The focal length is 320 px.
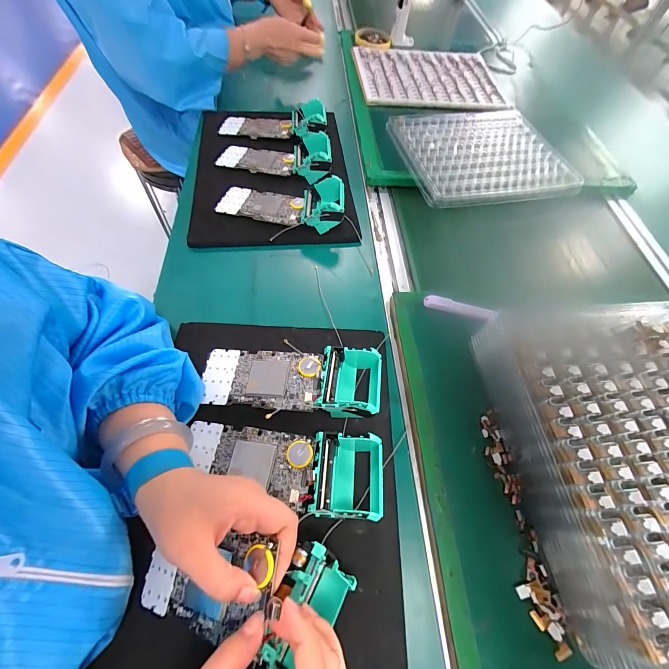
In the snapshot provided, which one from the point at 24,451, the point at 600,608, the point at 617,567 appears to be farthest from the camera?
the point at 600,608

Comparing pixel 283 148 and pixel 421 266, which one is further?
pixel 421 266

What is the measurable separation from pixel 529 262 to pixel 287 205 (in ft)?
1.89

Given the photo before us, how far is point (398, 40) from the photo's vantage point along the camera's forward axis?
2.929 feet

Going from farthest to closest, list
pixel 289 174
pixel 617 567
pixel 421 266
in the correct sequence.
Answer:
pixel 421 266
pixel 289 174
pixel 617 567

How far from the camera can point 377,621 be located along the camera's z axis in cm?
25.5

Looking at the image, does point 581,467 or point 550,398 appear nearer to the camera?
point 581,467

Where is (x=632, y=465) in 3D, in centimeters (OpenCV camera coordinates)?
(25.0, 11.0, 26.6)

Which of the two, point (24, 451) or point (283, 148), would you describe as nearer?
point (24, 451)

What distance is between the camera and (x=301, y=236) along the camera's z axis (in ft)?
1.56

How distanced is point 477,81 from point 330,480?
925 millimetres

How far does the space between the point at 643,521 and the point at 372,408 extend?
0.22 metres

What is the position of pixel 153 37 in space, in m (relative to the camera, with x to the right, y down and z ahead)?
(-0.333, -0.546, 0.583)

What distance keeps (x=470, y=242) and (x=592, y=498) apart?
52.6 cm

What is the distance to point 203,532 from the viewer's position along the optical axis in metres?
0.21

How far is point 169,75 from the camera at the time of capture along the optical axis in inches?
25.13

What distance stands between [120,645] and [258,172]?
596 mm

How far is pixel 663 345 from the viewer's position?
1.052 ft

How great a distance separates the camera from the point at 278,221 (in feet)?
1.55

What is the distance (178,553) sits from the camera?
0.676ft

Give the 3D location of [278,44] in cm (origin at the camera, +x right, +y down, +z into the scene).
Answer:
(-12.0, -62.9, 68.8)

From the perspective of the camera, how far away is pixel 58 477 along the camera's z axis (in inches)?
7.67

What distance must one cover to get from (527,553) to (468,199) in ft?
1.58
